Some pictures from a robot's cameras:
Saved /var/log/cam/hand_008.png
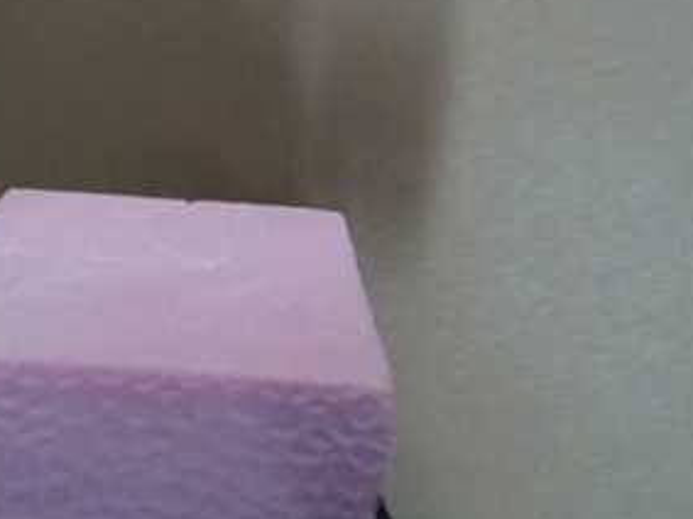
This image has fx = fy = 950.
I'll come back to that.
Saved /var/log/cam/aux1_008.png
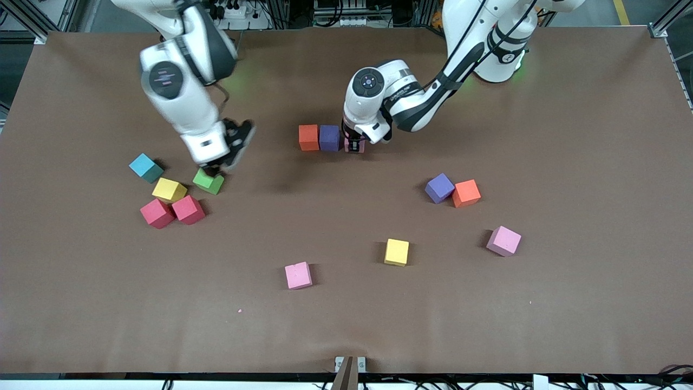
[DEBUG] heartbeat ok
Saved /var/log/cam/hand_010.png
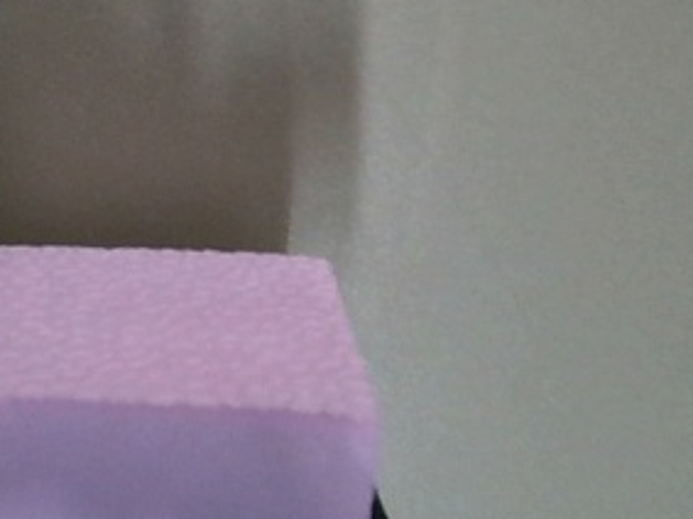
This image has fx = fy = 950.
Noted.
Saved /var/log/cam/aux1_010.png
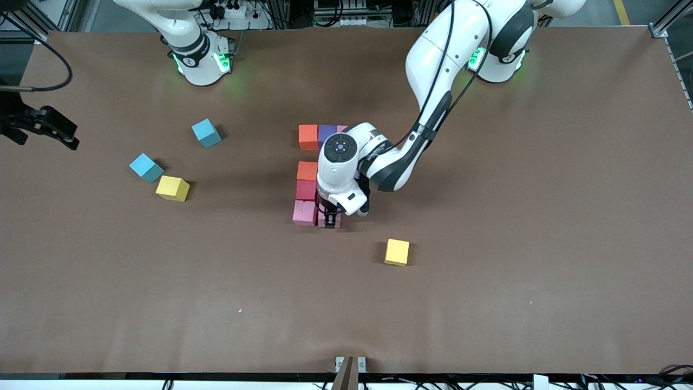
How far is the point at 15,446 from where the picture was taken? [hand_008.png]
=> Approximately 0.107 m.
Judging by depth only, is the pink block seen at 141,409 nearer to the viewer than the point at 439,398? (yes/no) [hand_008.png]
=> Yes.
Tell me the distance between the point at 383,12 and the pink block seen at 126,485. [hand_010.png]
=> Approximately 0.098 m.
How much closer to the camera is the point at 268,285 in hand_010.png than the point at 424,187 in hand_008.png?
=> 0.038 m.
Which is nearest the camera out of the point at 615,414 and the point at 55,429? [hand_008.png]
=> The point at 55,429.
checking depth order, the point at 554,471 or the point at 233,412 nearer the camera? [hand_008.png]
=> The point at 233,412.
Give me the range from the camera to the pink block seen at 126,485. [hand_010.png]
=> Approximately 0.112 m.
